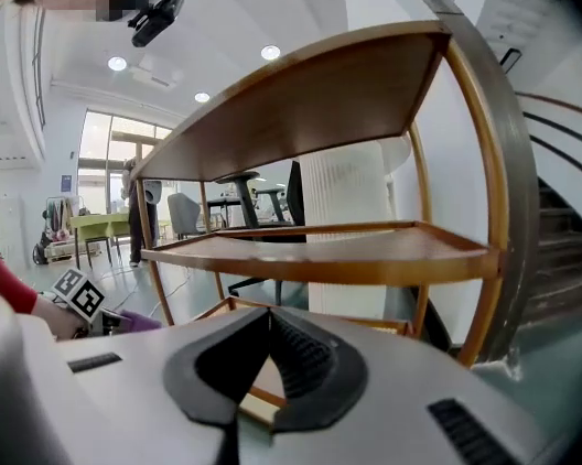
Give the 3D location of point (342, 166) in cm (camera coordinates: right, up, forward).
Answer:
(14.3, 17.8, 43.4)

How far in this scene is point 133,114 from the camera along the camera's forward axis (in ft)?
10.044

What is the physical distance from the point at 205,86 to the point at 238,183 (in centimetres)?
621.8

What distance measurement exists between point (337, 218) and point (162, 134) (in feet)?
22.472

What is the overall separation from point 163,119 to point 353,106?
691.2cm

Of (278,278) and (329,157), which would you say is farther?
(329,157)

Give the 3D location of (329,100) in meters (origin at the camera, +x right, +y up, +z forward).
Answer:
(0.057, 0.180, 0.193)

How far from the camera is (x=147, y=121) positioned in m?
3.588

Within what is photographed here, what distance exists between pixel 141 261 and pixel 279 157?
264.8 cm

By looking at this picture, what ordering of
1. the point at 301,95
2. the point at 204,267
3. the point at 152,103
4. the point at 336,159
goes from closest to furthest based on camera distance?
1. the point at 301,95
2. the point at 204,267
3. the point at 336,159
4. the point at 152,103

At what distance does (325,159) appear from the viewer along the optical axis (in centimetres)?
44.2

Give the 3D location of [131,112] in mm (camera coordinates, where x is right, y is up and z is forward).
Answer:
(-4672, 3617, 2979)

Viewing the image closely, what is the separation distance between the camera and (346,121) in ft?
0.836

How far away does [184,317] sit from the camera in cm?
78.5

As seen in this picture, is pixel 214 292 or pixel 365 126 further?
pixel 214 292

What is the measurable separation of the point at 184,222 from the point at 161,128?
5647 millimetres

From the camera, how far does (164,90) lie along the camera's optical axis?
322.7 cm

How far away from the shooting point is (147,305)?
2.775ft

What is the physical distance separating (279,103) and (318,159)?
27.8 cm

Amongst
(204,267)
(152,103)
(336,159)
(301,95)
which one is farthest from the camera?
(152,103)

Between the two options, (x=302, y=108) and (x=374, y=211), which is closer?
(x=302, y=108)

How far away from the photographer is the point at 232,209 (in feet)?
6.947

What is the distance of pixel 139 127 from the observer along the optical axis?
136.60 inches
